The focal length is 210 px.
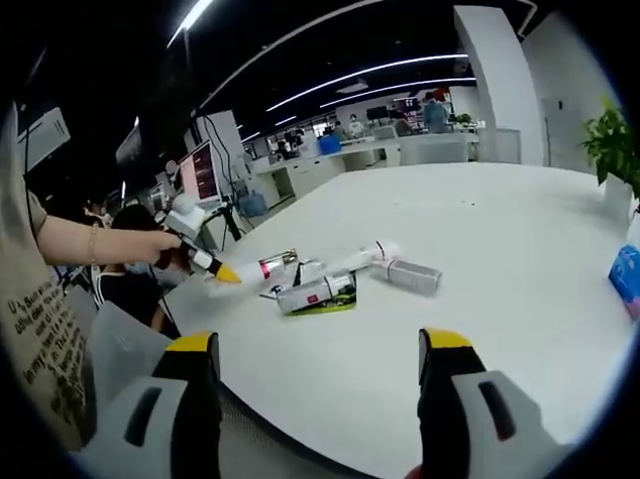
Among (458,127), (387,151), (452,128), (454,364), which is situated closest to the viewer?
(454,364)

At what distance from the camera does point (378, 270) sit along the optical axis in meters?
0.346

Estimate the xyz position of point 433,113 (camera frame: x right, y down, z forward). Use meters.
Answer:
(2.090, -2.314, 2.989)

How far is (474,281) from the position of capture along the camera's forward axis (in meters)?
0.253

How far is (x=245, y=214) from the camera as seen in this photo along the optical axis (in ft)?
12.169

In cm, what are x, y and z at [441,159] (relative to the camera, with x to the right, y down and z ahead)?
(68.9, -45.1, 100.2)

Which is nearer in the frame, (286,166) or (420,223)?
(420,223)

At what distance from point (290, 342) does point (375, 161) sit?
458.7cm

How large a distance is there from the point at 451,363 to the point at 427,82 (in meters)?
6.048

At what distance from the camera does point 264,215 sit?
363.3 cm

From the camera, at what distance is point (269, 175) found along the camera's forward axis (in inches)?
147.74

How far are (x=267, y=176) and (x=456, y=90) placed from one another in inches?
195.24

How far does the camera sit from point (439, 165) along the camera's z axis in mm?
881

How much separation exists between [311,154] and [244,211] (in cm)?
160.7

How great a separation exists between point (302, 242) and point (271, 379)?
1.212ft

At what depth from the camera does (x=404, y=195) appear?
646 mm

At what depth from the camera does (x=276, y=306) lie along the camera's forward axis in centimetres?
35.0

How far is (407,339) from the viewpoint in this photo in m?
0.221

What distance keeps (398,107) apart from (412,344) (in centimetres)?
525.9

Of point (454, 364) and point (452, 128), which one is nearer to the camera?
point (454, 364)

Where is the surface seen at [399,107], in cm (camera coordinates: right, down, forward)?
(184.9, -307.4, 400.4)

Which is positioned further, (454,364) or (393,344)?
(393,344)

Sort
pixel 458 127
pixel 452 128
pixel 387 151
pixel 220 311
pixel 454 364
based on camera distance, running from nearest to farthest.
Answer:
pixel 454 364, pixel 220 311, pixel 387 151, pixel 452 128, pixel 458 127
